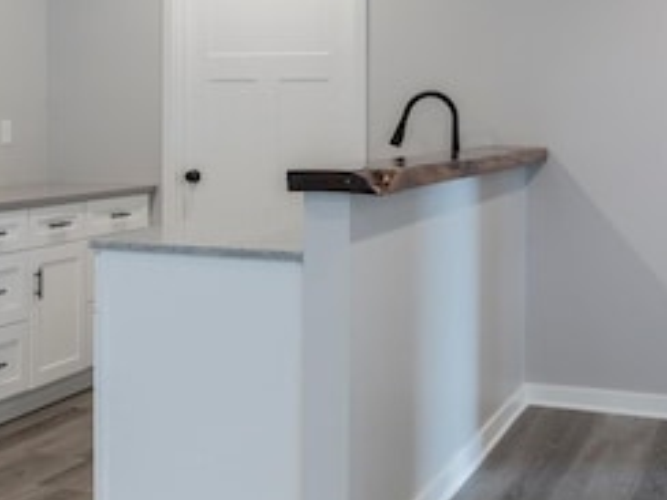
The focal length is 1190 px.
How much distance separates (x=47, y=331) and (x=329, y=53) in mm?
1716

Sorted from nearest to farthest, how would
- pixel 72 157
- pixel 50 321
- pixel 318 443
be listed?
1. pixel 318 443
2. pixel 50 321
3. pixel 72 157

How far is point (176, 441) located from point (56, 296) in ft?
6.23

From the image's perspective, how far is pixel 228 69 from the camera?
17.8 feet

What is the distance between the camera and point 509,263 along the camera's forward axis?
15.4 feet

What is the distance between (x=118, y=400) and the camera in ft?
10.2

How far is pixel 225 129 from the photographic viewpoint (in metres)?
5.45

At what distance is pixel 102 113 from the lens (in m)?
5.58

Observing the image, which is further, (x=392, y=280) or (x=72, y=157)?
(x=72, y=157)

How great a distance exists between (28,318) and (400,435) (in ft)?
6.36

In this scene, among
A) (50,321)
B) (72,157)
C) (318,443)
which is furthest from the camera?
(72,157)

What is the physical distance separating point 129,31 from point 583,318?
241cm

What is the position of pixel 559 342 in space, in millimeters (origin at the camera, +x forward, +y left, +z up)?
(5013, -914, -370)

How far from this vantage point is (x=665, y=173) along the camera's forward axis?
4.78 m

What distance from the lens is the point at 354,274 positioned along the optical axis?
2849 mm

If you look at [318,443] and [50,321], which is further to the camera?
[50,321]

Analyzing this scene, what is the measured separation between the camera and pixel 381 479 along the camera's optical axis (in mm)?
3118

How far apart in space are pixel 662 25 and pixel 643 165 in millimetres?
553

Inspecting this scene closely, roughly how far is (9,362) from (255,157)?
151 cm

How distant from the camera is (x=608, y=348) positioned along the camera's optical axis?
4.95m

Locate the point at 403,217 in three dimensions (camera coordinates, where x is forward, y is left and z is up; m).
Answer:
(3.23, -0.18, 0.09)

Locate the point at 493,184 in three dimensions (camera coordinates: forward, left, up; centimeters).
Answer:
(433, -57, 24)

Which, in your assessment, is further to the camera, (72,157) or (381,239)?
(72,157)
